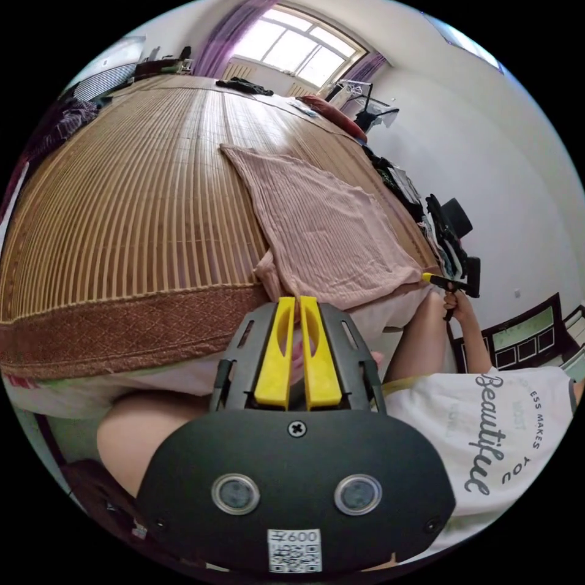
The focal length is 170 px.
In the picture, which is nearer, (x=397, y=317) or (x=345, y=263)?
(x=345, y=263)

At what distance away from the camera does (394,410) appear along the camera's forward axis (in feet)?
1.193

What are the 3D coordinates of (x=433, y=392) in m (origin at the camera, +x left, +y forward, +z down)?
(-0.393, 0.329, 0.275)

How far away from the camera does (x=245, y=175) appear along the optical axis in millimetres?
314

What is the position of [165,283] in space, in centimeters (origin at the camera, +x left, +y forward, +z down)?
(15.7, 17.9, -1.2)

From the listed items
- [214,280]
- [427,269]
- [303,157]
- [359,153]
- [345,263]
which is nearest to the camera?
[214,280]

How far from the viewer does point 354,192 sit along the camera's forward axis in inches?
21.41

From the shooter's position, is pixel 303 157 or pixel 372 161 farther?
pixel 372 161

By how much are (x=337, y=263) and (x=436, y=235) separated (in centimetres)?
94.6

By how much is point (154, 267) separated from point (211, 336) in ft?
0.382

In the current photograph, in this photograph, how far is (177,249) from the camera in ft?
0.667

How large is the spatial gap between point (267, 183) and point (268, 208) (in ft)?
0.272

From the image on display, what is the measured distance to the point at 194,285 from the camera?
20.0 cm

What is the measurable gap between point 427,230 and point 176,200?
4.108 feet

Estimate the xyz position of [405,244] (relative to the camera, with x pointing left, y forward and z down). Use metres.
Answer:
(-0.489, 0.640, -0.215)

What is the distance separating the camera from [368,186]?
0.696 meters

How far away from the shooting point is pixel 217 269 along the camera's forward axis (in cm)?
22.4

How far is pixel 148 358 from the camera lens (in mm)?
139

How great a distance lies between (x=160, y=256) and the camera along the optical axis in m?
0.186

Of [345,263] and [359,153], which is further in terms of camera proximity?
[359,153]

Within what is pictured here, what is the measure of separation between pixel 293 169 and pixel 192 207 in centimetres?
31.0

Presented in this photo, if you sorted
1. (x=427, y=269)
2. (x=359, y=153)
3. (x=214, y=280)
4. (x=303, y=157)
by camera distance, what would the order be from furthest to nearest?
(x=359, y=153)
(x=427, y=269)
(x=303, y=157)
(x=214, y=280)

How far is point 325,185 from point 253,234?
12.95 inches
